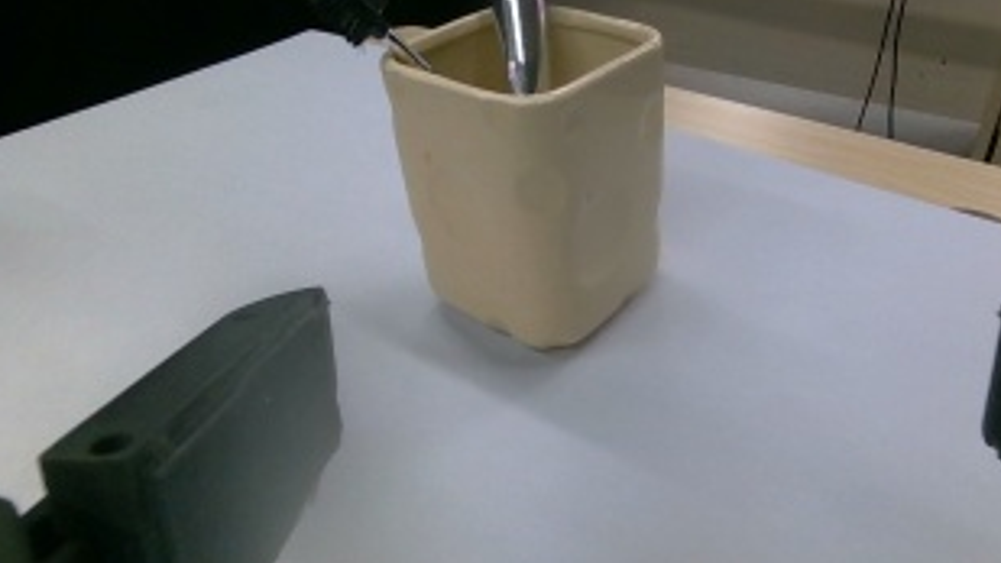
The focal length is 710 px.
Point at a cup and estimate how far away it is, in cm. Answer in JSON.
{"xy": [539, 179], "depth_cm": 22.5}
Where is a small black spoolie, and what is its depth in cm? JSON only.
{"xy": [351, 1], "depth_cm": 22.5}
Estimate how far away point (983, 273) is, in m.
0.309
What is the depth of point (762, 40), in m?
1.486
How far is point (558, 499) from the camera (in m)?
0.225
